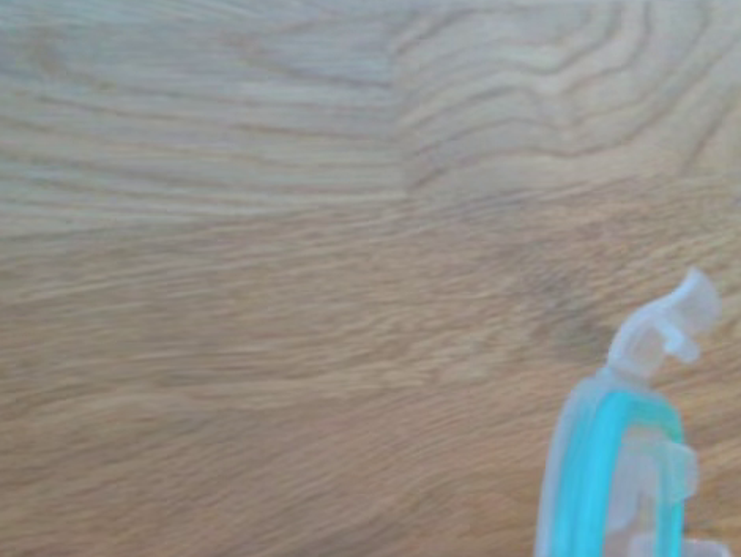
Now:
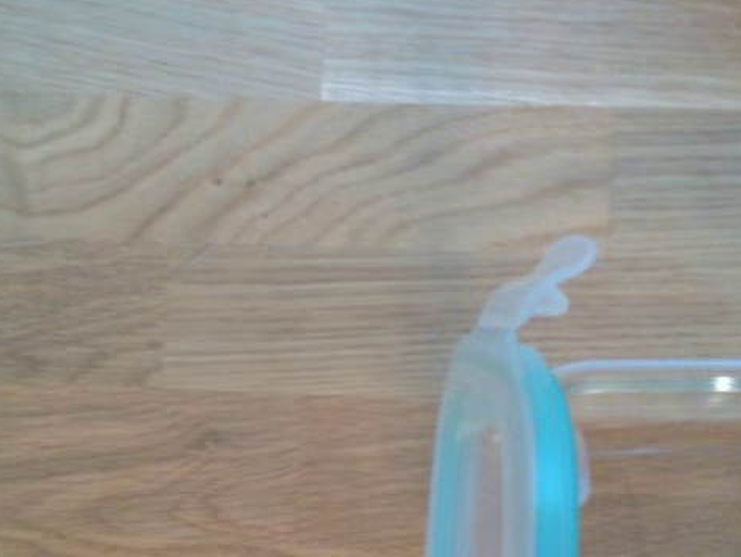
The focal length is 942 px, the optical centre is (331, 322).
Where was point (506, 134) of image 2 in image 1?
out of view
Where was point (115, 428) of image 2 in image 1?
[714, 393]
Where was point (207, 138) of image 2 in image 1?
[739, 41]
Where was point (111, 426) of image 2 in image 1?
[709, 392]
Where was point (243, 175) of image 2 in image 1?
out of view
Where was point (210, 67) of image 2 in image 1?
out of view
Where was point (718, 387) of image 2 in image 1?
out of view
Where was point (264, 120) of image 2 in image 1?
out of view
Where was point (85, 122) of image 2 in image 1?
[609, 35]
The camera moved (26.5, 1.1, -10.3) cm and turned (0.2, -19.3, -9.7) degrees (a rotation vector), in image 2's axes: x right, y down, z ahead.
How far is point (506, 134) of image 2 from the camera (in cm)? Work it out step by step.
Match in image 1: out of view, so can't triangulate
Estimated depth: about 32.3 cm
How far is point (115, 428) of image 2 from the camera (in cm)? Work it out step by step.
Match in image 1: (714, 393)
Lens distortion: small
Without the rotation = (714, 393) rotated by (-0.2, 19.3, 9.7) degrees = (1136, 523)
Parallax in x = 1136 - 115 = 1021 px
Pixels from centre = 1136 - 331 = 805 px
Depth = (focal length * move right - pixels from centre * move ahead) / parallax = (942 * 26.5 - 805 * (-10.3)) / 1021 = (24963 - (-8291.5)) / 1021 = 33254.5 / 1021 = 32.6 cm
